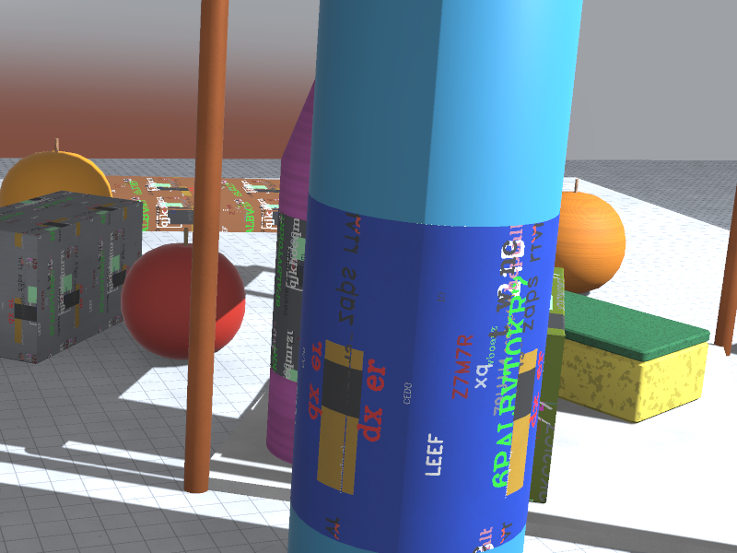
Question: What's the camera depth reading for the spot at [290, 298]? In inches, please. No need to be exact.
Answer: About 23 inches from the camera.

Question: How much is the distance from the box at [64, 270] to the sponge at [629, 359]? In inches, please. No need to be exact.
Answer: It comes to 13 inches.

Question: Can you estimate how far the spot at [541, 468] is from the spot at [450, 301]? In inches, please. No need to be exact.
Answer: Approximately 7 inches.

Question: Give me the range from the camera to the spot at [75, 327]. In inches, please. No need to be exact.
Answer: Around 30 inches.

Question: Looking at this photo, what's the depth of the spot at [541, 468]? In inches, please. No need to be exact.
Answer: The depth is 22 inches.

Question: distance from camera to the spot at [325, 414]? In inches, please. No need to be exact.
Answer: It's about 17 inches away.

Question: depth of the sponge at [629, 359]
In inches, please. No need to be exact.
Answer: About 26 inches from the camera.

